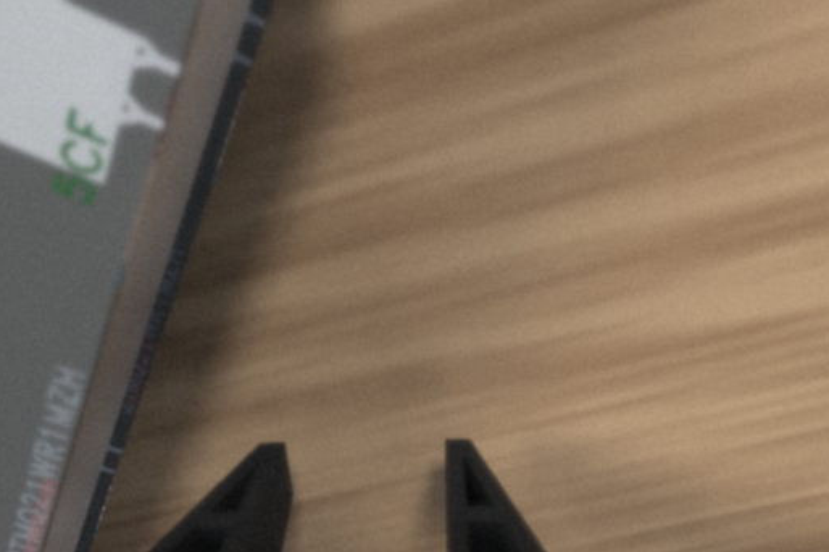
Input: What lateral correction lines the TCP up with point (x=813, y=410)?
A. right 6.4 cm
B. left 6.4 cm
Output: A. right 6.4 cm
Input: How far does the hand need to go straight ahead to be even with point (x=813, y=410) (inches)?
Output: 0.3 in
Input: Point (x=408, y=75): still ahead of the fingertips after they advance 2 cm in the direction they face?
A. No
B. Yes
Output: A. No
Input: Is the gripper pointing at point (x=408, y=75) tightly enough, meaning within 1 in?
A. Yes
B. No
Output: B. No
